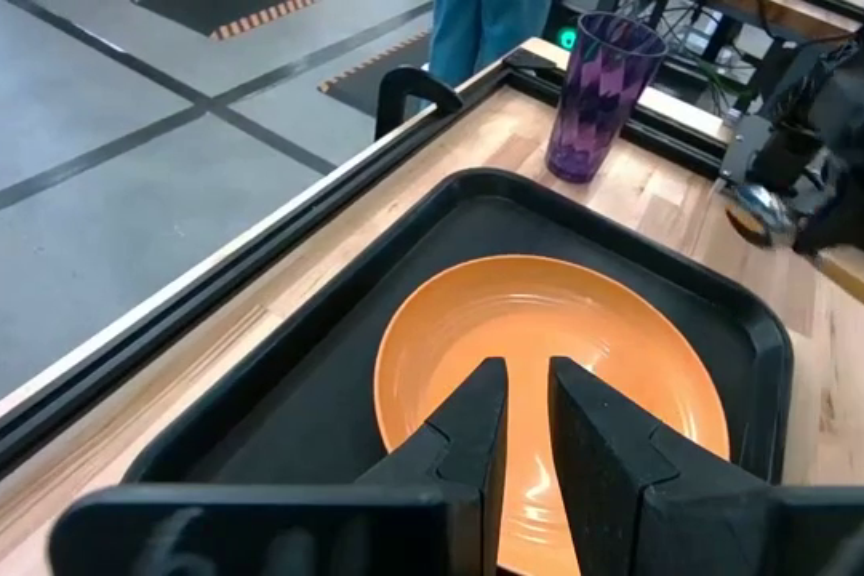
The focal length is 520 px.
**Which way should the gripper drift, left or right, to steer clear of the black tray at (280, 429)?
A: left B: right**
B: right

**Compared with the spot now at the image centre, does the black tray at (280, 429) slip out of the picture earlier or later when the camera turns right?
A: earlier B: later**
A: earlier

